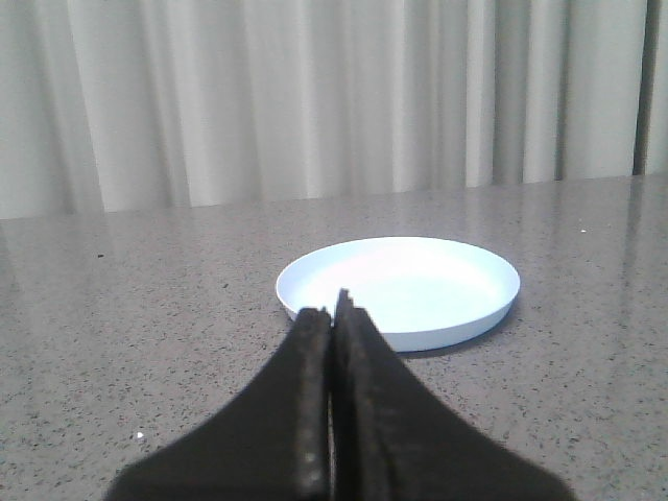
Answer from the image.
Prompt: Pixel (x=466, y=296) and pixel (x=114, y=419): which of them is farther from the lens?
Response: pixel (x=466, y=296)

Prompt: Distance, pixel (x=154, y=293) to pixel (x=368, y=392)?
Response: about 0.406 m

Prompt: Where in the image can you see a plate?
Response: (x=459, y=325)

